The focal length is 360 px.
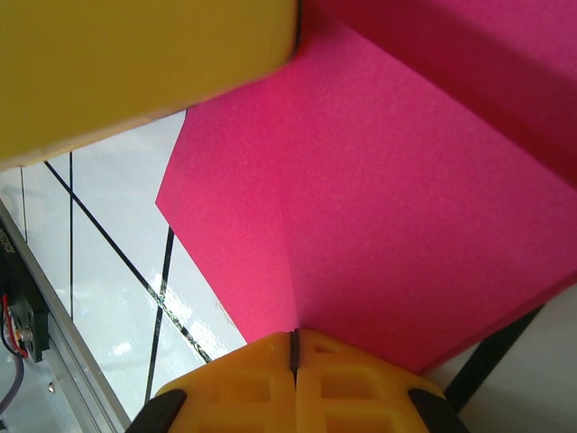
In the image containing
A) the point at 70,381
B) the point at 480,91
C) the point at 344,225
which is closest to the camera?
the point at 480,91

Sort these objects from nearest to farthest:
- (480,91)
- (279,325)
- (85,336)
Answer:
(480,91)
(279,325)
(85,336)

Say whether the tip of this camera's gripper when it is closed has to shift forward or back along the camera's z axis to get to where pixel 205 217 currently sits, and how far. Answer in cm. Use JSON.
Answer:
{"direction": "forward", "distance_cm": 2.1}

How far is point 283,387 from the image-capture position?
64 mm

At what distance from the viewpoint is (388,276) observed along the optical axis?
0.070 meters

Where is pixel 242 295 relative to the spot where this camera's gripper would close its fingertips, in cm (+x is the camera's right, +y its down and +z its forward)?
(-1.6, -1.2, 1.5)

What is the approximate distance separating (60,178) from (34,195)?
0.068 meters

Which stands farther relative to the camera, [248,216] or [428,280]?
[248,216]

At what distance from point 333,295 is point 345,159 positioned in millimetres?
31

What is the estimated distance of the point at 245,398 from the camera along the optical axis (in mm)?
72

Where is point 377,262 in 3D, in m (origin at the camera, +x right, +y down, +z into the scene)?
(0.018, 0.008, 0.071)

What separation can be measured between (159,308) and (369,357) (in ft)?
0.344

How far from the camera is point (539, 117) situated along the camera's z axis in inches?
1.92

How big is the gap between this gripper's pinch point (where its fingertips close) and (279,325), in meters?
0.008

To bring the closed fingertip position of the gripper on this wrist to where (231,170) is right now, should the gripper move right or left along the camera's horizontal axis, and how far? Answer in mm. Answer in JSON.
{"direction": "left", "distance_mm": 18}

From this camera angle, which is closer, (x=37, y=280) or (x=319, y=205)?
(x=319, y=205)

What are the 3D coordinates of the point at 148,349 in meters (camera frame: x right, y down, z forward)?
(-0.066, 0.061, 0.166)

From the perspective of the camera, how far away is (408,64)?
58mm

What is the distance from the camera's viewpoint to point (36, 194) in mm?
250

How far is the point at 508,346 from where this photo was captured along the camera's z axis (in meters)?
0.062

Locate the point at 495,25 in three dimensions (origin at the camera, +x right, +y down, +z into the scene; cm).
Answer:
(2.9, -2.8, 5.0)

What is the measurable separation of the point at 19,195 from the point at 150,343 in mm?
210

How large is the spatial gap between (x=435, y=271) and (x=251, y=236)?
51 mm

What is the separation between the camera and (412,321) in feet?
0.225

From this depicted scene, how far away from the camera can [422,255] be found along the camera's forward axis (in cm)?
6.4

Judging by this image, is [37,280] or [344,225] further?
[37,280]

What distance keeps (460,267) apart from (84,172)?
7.22 inches
